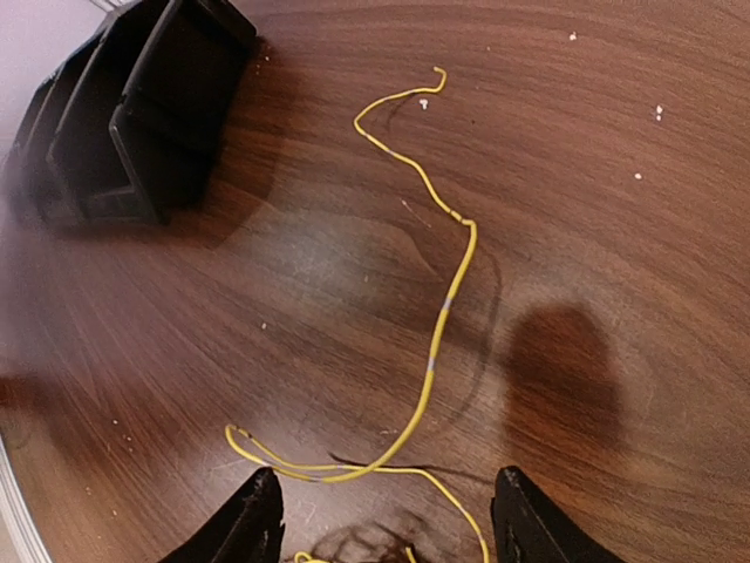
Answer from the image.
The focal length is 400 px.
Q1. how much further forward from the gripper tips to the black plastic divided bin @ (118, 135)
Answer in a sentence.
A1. Along the tool axis, the black plastic divided bin @ (118, 135) sits beyond the tool tip by 12.1 centimeters.

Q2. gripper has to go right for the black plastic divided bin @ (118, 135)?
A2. No.

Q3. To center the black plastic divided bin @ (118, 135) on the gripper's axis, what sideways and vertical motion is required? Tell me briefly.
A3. Go 13.9 centimeters left and 8.8 centimeters up.

